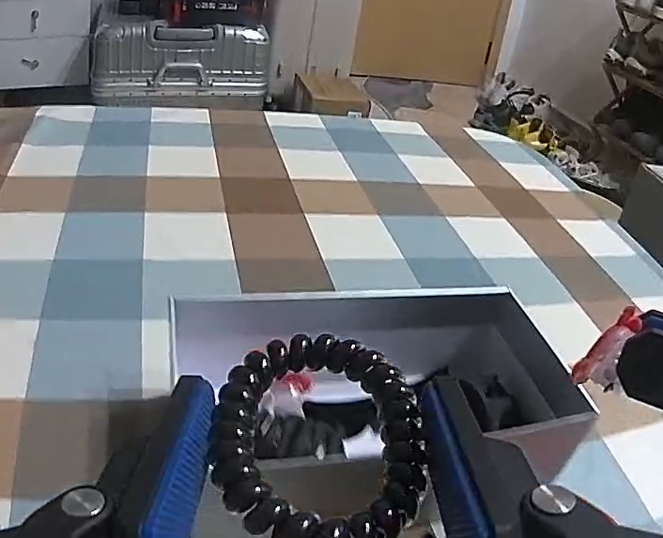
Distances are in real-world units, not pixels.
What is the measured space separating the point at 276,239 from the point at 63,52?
1435 mm

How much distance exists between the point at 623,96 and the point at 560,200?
1458 millimetres

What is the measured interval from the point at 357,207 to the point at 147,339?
9.12 inches

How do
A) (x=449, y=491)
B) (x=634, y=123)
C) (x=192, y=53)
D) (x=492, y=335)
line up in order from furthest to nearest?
(x=634, y=123) > (x=192, y=53) > (x=492, y=335) > (x=449, y=491)

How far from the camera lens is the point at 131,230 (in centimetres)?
40.4

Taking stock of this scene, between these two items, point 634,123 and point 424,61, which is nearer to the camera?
point 634,123

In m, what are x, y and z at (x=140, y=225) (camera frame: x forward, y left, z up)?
(0.412, 0.141, 0.031)

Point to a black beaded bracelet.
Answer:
(318, 443)

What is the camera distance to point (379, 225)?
471 mm

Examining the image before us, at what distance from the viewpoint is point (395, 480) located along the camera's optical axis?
0.357 ft

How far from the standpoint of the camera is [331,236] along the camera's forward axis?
443 millimetres

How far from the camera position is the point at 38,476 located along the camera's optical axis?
229mm

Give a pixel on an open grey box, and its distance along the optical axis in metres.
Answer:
[542,351], 0.277 metres

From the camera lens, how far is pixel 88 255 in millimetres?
370

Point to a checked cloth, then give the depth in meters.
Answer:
[146, 220], 0.418 meters

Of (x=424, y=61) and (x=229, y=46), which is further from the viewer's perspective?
(x=424, y=61)

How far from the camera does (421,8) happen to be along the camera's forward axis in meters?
2.261

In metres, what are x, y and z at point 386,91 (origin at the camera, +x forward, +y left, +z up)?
(2.231, -0.222, 0.707)

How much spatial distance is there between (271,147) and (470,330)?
320mm

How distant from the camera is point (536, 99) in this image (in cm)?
208.6
